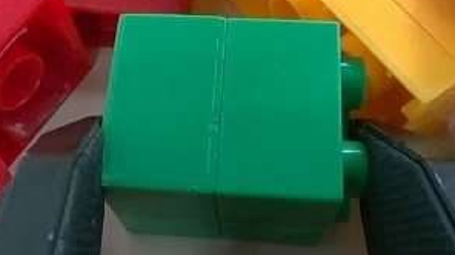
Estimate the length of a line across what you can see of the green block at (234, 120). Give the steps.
True span ≈ 3.8 cm
Edge pixels: (229, 238), (239, 19)
Span in the image = √((239 - 229)² + (238 - 19)²) = 219 px
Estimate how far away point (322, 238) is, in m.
0.103
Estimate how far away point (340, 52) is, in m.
0.098
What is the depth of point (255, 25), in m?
0.102
